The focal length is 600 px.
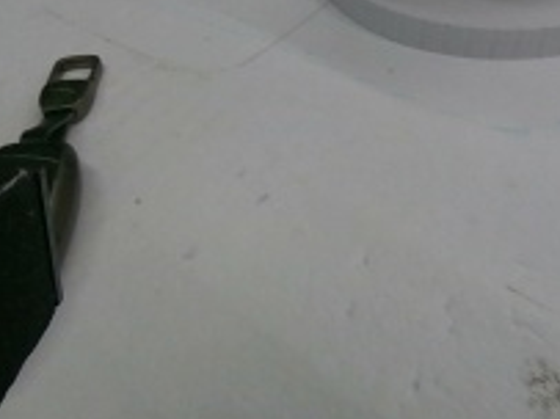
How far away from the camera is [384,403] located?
0.529 ft

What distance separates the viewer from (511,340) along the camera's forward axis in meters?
0.171

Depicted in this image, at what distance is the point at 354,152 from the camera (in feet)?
0.734

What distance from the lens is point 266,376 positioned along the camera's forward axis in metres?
0.168

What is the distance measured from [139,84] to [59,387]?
138 mm

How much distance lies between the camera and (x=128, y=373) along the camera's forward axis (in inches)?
6.73

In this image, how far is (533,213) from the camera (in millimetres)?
200

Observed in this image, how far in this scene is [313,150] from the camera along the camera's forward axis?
8.89 inches

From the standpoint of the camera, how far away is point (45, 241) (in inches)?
3.62

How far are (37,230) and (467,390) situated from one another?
0.398ft

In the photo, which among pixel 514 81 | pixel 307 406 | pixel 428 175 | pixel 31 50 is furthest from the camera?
pixel 31 50

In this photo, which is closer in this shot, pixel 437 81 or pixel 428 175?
pixel 428 175

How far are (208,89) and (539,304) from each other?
0.153 metres

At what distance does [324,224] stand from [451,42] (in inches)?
4.44

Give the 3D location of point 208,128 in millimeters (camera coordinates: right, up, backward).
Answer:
(-29, 33, -238)

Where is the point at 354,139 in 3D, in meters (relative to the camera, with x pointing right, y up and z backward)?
(0.028, 0.027, -0.229)

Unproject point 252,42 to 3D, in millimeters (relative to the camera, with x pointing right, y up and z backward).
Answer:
(-13, 78, -276)

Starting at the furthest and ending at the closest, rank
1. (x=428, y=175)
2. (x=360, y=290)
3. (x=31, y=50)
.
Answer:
1. (x=31, y=50)
2. (x=428, y=175)
3. (x=360, y=290)

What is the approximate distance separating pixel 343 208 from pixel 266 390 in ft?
0.226

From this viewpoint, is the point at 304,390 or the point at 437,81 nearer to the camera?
the point at 304,390

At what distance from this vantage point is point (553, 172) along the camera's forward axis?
21.2 cm

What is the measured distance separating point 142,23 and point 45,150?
0.111 m

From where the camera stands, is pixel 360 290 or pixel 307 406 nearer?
pixel 307 406
